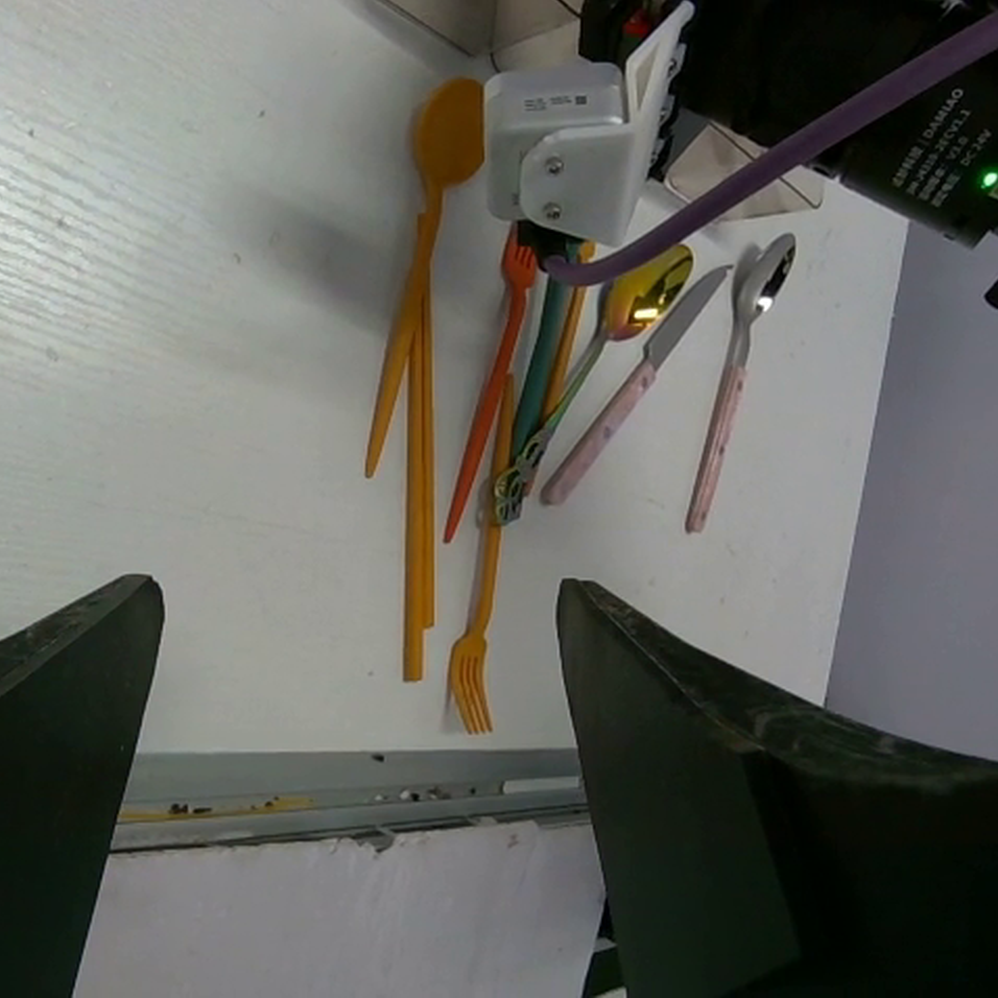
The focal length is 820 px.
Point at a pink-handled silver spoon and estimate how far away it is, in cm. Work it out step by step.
Position in the image: (765, 278)
Edge pixels: (691, 497), (777, 239)
Apparent size = sqrt((777 - 691)^2 + (497 - 239)^2) = 272 px
True size ≈ 18.1 cm
Distance from the camera = focal length * true size / apparent size = 820 * 18.1 / 272 = 54.6 cm
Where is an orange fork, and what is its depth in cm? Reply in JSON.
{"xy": [472, 454], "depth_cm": 39.5}
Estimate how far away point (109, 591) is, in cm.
13.5
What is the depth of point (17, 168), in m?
0.254
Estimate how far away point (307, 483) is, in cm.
33.9
